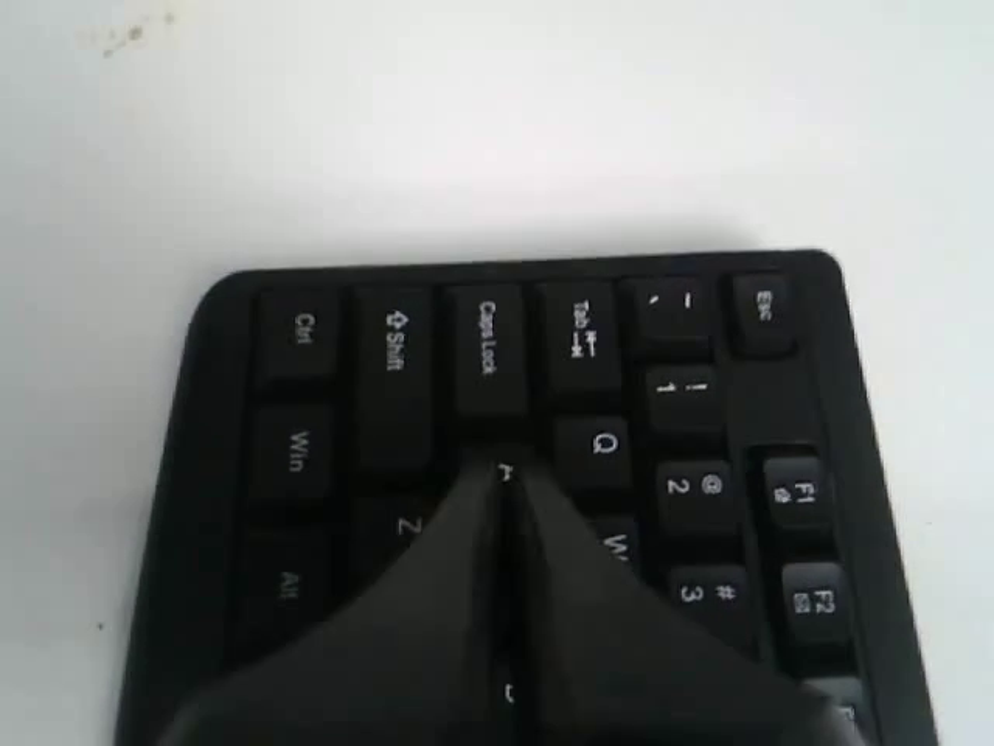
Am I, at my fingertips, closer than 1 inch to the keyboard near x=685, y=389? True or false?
False.
